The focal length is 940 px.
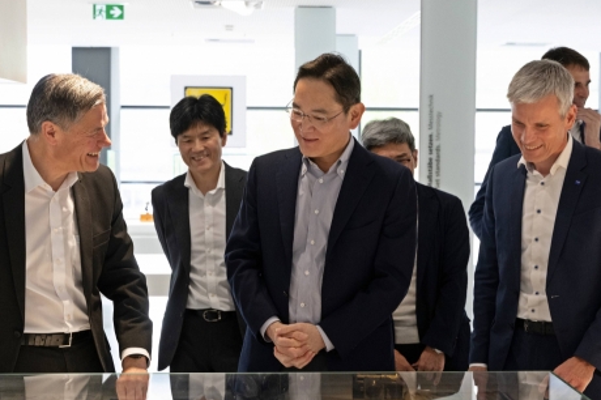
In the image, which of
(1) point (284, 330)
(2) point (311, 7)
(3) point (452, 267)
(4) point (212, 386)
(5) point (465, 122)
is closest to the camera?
(4) point (212, 386)

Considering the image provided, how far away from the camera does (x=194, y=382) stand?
236 centimetres

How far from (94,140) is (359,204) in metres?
0.91

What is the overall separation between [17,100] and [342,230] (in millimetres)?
15352

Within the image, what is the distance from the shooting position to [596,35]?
1487cm

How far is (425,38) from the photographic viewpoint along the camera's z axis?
924 cm

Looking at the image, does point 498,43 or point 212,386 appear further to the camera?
point 498,43

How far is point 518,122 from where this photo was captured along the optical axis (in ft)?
10.8

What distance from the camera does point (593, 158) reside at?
333 centimetres

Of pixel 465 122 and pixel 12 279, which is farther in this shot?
pixel 465 122

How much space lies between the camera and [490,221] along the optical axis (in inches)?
144

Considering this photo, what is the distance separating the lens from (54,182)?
3181 mm

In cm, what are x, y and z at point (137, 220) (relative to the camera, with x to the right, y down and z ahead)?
(-223, 28, 1292)

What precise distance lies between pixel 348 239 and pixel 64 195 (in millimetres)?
970

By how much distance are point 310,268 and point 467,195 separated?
640 centimetres

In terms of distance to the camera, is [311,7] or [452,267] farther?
[311,7]

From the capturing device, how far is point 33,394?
2254 mm

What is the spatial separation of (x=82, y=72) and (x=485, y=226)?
14.7m

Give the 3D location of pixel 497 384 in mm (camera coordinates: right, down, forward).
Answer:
(495, 466, 2354)

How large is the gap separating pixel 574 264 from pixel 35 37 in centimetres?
1394

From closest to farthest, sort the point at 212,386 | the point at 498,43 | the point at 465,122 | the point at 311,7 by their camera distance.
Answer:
the point at 212,386 → the point at 465,122 → the point at 311,7 → the point at 498,43

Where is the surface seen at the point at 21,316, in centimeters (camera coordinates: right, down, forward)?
(-90, 38, 305)

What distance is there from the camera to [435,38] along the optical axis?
9203 millimetres
